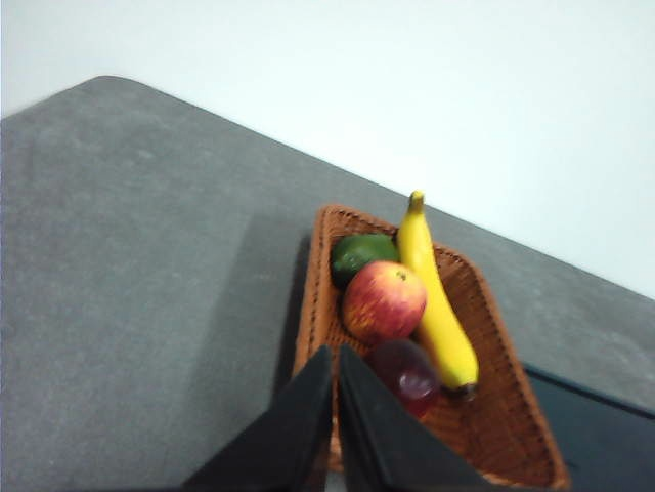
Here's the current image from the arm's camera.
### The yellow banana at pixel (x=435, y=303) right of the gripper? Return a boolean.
True

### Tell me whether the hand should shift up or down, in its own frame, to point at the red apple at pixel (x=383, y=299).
Down.

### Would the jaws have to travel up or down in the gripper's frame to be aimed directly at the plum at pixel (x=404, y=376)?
Down.

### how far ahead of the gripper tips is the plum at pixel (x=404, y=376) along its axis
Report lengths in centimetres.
Approximately 16.2 cm.

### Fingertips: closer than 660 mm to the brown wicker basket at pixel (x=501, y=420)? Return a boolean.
True

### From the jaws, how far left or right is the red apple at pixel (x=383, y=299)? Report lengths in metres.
Right by 0.038 m.

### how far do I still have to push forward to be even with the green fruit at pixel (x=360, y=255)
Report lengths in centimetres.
Approximately 30.8 cm.

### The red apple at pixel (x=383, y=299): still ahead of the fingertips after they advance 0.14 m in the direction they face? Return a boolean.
True

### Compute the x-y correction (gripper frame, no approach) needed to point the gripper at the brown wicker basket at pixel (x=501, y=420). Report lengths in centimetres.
Right by 12.9 cm, then down by 18.3 cm.

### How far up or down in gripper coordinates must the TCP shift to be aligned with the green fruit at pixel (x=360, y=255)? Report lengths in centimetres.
Down by 9.3 cm.

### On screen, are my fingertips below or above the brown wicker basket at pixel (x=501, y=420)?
Above.

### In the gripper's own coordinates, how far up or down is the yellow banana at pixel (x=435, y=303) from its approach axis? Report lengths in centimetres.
Down by 13.3 cm.

